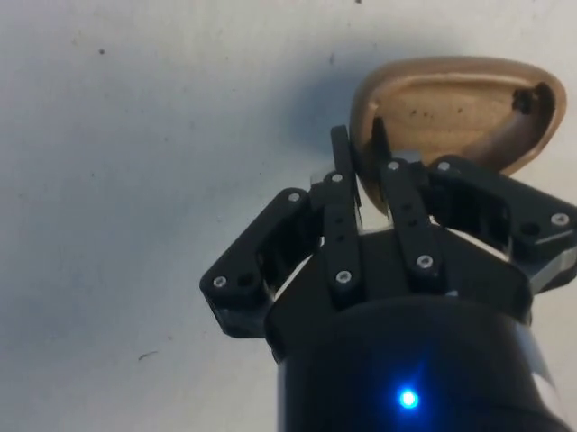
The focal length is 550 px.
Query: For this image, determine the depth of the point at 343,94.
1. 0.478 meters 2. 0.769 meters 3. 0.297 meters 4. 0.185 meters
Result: 3. 0.297 meters
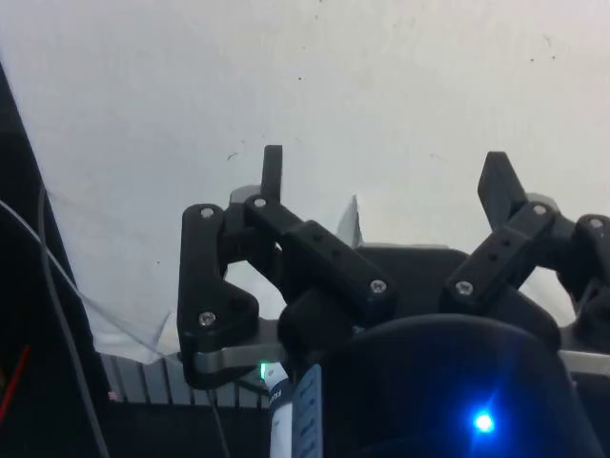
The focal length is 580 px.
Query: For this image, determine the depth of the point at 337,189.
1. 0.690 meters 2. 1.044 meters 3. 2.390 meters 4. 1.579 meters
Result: 1. 0.690 meters
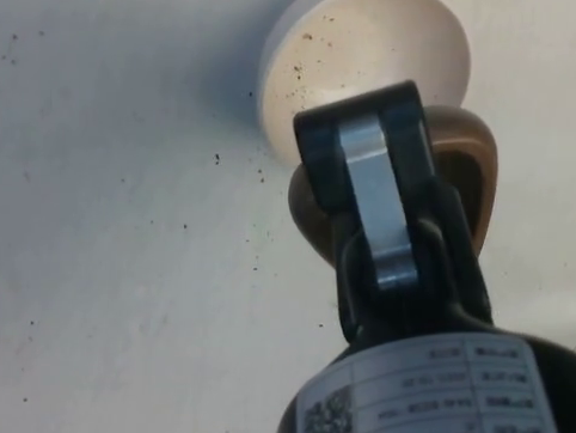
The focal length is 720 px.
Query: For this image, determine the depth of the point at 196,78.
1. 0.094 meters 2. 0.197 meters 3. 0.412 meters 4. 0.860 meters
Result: 3. 0.412 meters
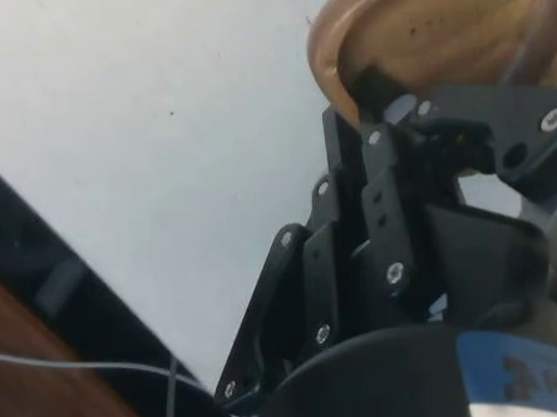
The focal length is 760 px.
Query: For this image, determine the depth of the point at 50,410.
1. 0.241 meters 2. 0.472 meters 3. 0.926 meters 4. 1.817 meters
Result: 3. 0.926 meters
